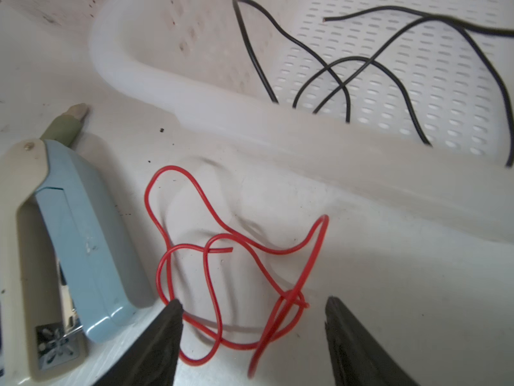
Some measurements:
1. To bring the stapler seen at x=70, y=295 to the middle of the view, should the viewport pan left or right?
Left.
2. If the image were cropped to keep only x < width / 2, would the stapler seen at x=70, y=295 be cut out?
No.
